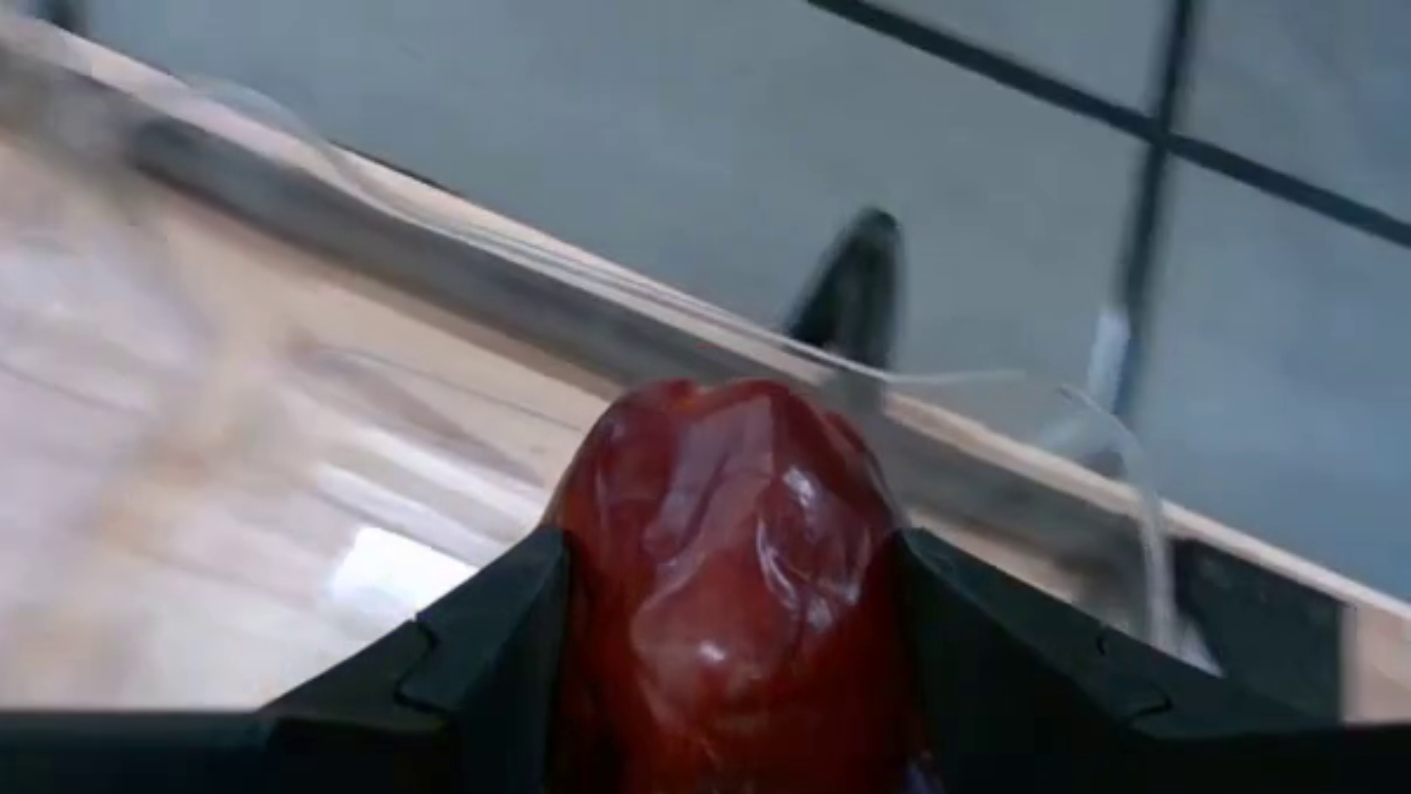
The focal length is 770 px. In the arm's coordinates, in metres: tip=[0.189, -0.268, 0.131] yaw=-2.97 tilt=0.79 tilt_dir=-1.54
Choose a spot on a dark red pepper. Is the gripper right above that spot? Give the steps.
Dark red pepper: pixel (738, 729)
Going straight down, the gripper lands at: (732, 559)
Error right in the image ≈ -0.004 m
Error up in the image ≈ -0.024 m
Image right, in the arm's axes = (cos(yaw), sin(yaw)) = (cos(-2.97), sin(-2.97)) = (-0.985, -0.171)
Image up, in the arm's axes = (-sin(yaw), cos(yaw)) = (0.171, -0.985)
Move = error right * image right + error up * image up = -0.004 * (-0.985, -0.171) + (-0.024) * (0.171, -0.985) = (0.000, 0.024) m
Goal = tip + move = (0.189, -0.268) + (0.000, 0.024) = (0.189, -0.244) m
Distance to move = sqrt(0.000^2 + 0.024^2) = 0.024 m
Lined up (within 0.02 m)? 0.024 >= 0.02, so no
